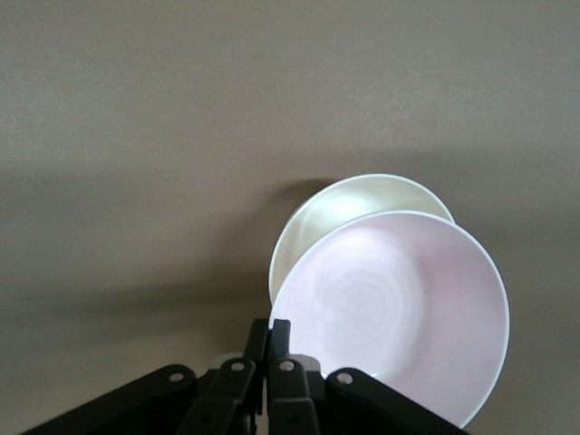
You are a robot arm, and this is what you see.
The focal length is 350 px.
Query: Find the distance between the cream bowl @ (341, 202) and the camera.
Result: 0.235 meters
